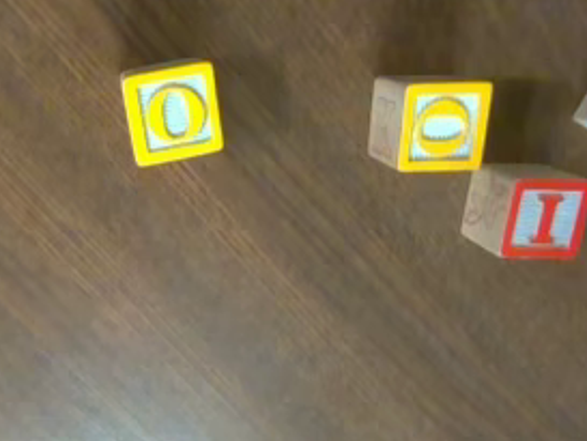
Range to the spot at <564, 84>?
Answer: 301 millimeters
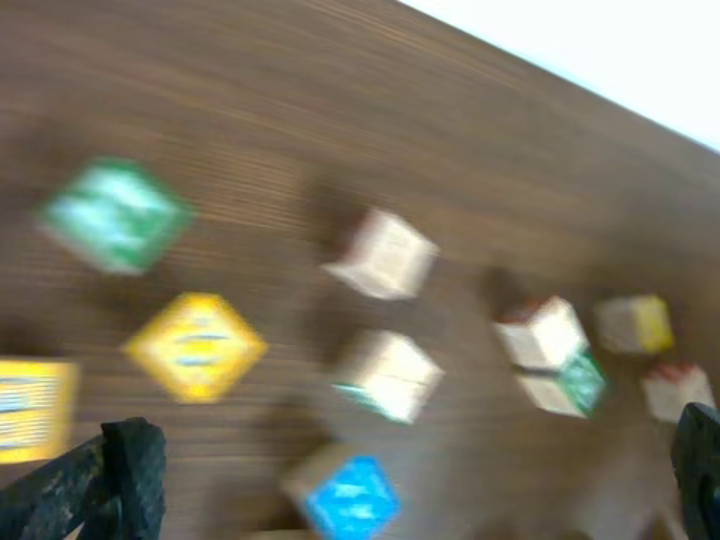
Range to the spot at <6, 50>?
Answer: 203 millimeters
